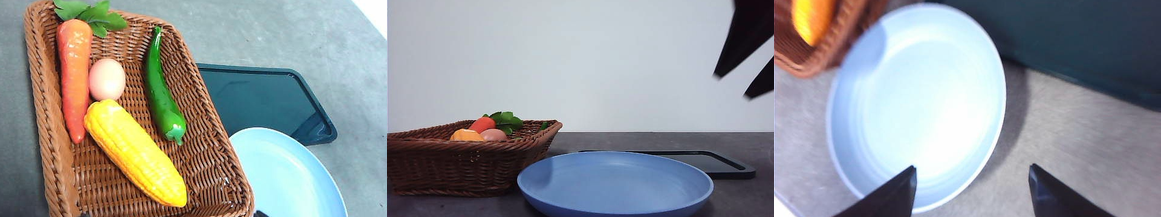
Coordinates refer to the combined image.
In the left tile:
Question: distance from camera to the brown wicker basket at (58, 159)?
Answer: 26.0 cm

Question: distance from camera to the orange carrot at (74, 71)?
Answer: 33.8 cm

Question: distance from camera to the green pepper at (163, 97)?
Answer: 38.6 cm

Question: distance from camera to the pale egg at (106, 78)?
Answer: 35.5 cm

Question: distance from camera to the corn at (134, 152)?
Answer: 30.6 cm

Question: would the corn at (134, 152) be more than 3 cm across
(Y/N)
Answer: Y

